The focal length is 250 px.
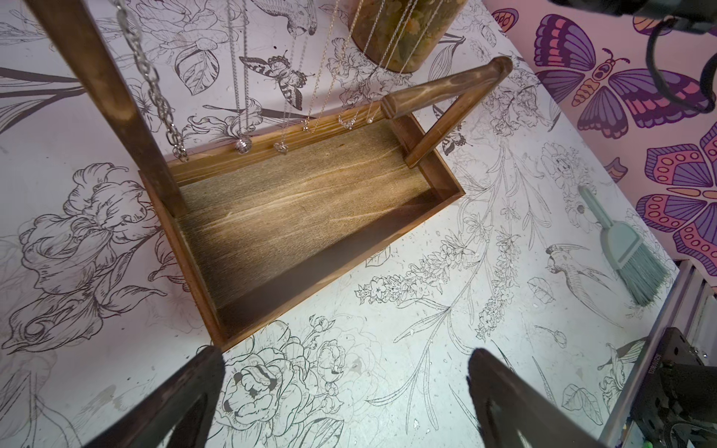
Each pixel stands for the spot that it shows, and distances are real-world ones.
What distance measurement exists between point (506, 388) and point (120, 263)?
0.268 meters

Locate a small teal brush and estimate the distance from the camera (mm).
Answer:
(628, 249), 441 mm

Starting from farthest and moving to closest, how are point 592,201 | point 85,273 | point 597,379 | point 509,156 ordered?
point 592,201
point 509,156
point 597,379
point 85,273

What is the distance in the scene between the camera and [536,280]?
0.354 m

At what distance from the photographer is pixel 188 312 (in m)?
0.210

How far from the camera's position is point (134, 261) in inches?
8.26

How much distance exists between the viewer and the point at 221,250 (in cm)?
23.2

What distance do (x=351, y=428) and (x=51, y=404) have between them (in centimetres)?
21.6

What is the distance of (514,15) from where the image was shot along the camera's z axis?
0.611 metres

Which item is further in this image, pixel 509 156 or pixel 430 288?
pixel 509 156

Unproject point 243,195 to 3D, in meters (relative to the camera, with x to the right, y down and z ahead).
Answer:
(-0.105, -0.023, 0.256)

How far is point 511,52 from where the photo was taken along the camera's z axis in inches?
22.81

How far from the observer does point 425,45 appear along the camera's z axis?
1.245ft

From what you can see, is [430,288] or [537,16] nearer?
[430,288]

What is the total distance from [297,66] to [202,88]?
0.412 ft

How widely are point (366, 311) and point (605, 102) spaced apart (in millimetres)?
676

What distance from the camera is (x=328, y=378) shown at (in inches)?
8.94

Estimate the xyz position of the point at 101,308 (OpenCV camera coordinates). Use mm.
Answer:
(-188, 65, 193)
